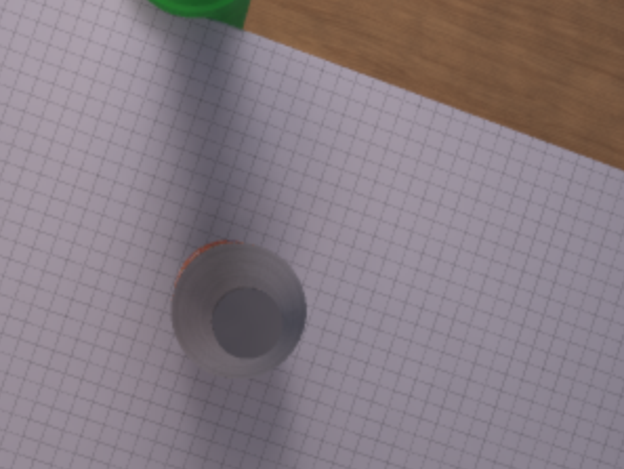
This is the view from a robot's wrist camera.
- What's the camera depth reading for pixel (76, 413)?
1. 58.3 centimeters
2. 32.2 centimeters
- 1.
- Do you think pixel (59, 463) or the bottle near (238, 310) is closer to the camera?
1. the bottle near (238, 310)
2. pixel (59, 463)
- 1.
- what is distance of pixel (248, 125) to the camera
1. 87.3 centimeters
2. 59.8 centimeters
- 2.
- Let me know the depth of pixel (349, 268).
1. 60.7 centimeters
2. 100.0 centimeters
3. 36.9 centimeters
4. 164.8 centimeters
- 1.
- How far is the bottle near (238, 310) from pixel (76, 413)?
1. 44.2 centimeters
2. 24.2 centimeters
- 2.
